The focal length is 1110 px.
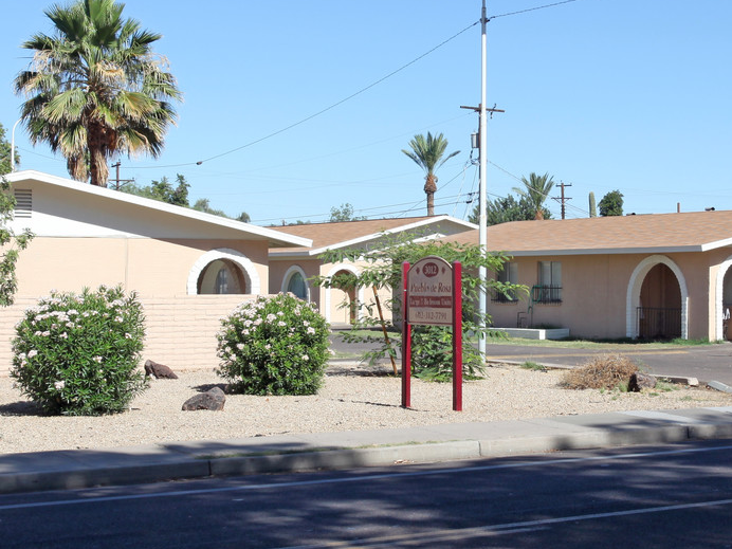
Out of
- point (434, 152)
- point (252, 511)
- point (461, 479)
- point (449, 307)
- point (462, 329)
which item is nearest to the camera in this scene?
point (252, 511)

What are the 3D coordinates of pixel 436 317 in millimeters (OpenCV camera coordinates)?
(989, 610, 15723)

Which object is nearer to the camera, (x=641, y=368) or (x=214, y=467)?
(x=214, y=467)

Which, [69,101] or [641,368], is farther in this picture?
[69,101]

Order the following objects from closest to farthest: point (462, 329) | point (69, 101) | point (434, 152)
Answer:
point (462, 329) → point (69, 101) → point (434, 152)

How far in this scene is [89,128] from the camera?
30.0 meters

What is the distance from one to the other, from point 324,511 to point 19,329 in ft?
21.7

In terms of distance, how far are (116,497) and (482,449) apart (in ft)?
14.9

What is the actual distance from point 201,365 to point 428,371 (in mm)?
4657

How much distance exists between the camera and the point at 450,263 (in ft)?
53.6

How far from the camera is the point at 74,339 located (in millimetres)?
13952

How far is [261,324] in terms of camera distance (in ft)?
54.7

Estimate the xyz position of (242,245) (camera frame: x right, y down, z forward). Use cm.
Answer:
(-276, -64, 2486)

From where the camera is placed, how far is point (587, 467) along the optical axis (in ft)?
37.7

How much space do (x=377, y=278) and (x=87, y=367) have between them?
5917mm

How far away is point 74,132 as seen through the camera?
96.9 ft

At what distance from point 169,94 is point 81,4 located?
11.2ft

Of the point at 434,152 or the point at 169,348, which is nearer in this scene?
the point at 169,348

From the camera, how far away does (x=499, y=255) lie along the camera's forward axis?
19778mm

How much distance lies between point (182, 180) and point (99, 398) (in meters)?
65.2

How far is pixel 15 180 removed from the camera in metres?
21.6

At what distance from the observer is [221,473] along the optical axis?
11.2 metres

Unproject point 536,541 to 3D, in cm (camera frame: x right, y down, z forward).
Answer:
(118, 185, 778)
